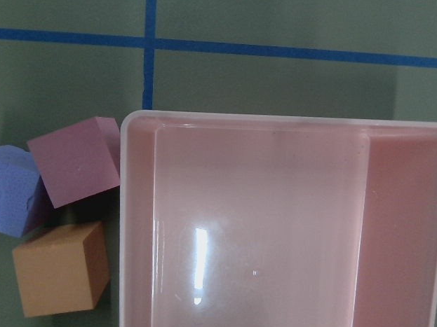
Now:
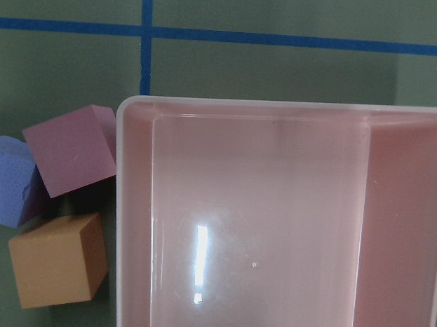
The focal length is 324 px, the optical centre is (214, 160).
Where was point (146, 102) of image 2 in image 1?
[150, 116]
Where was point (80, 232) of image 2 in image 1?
[82, 241]
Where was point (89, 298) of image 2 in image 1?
[91, 307]
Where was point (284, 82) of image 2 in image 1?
[285, 93]
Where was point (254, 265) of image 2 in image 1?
[254, 273]
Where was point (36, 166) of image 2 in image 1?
[40, 177]
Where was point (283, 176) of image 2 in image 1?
[284, 185]
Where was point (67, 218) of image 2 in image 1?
[70, 226]
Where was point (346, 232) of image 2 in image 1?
[345, 241]
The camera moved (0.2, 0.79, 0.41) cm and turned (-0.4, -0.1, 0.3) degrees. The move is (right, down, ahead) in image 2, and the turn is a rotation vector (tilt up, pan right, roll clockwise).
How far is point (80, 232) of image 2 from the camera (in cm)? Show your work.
Match in image 1: (82, 241)
Lens distortion: small
Without the rotation = (82, 241) rotated by (0.4, 0.1, -0.3) degrees = (83, 239)
Parallax in y = 239 - 232 = 7 px, too small to triangulate
Estimated depth ≈ 27.3 cm
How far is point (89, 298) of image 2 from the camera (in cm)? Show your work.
Match in image 1: (91, 307)
Lens distortion: small
Without the rotation = (91, 307) rotated by (0.4, 0.1, -0.3) degrees = (93, 305)
Parallax in y = 305 - 298 = 7 px, too small to triangulate
Estimated depth ≈ 27.6 cm
